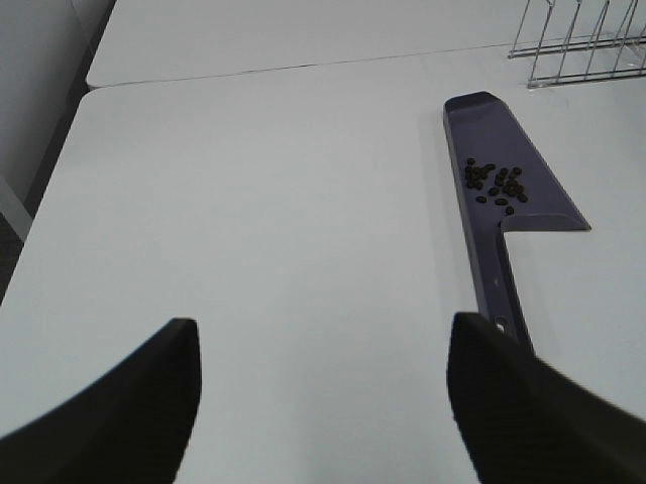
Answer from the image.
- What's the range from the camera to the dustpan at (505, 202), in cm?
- About 48.1 centimeters
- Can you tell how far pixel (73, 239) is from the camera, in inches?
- About 19.1 inches
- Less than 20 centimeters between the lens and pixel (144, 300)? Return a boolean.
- False
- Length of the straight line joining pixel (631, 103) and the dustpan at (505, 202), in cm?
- About 23.2 centimeters
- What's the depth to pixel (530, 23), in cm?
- About 71.0 centimeters
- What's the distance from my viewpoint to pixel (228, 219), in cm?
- About 48.8 centimeters
